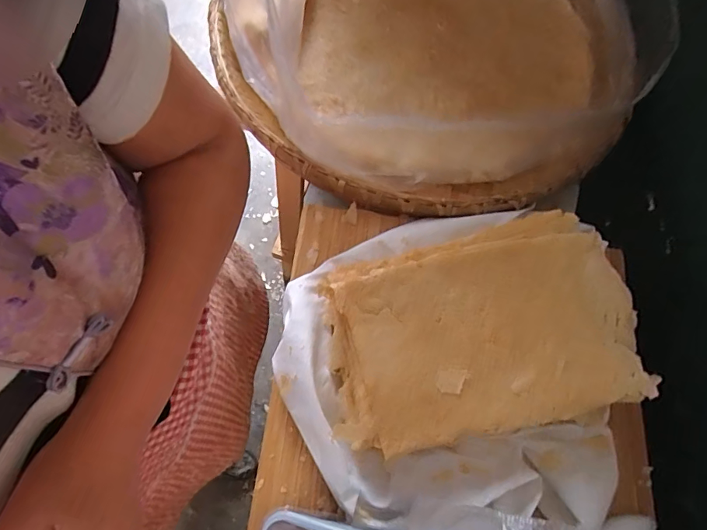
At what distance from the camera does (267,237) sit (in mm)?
1372

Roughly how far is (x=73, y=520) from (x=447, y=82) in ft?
2.418

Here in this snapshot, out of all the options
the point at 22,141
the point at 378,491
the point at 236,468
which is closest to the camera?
the point at 22,141

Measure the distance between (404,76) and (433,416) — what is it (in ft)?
1.809

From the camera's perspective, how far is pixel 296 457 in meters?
0.500

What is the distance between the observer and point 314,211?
612mm

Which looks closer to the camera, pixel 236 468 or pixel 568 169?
pixel 568 169

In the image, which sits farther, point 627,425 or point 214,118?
point 627,425

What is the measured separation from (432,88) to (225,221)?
0.557 m

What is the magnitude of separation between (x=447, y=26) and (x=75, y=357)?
76.1cm

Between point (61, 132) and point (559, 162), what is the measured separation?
604mm

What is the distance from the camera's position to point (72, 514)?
0.209 meters

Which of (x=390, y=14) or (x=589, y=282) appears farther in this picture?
(x=390, y=14)

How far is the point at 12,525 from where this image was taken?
208 millimetres

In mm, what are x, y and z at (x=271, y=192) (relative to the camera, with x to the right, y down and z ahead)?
(-270, -237, 1428)

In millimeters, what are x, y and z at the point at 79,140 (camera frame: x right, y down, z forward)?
(-121, -55, 189)

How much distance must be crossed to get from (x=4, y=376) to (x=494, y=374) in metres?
0.418

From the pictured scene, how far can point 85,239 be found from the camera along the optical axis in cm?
20.8

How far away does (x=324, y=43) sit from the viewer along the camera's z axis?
2.431 ft

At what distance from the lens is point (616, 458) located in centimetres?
52.8

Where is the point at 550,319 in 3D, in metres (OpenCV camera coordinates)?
(0.211, 0.059, 0.487)

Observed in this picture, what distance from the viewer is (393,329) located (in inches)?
18.79

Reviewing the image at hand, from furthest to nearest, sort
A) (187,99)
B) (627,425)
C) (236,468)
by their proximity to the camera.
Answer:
1. (236,468)
2. (627,425)
3. (187,99)
